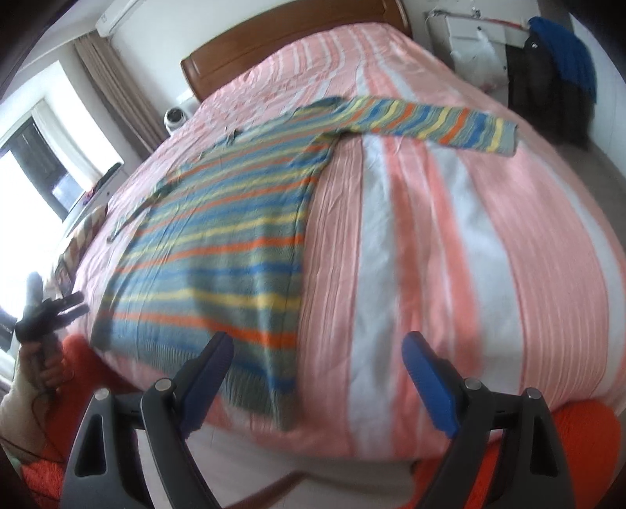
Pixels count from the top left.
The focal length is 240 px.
Could you estimate how far the surface at 410,76 is from the camera? No need to be exact.
Answer:
371 millimetres
What is the Euclidean distance between the surface at 252,110 and the surface at 410,76? No need to be exact.
Answer:
500 millimetres
Identify the one closer to the camera: the surface at 521,286 or the surface at 386,206.
Answer:
the surface at 521,286
the surface at 252,110 or the surface at 282,373 nearer to camera
Answer:
the surface at 282,373
What's the 3D distance the surface at 521,286 to the surface at 282,373? No need to be exact.
Answer:
162 millimetres
So is the surface at 200,144 further from the camera than 1000 millimetres, would you say?
Answer:
no
How much distance separates the camera from the surface at 385,348? No need to be exact.
Answer:
131 millimetres
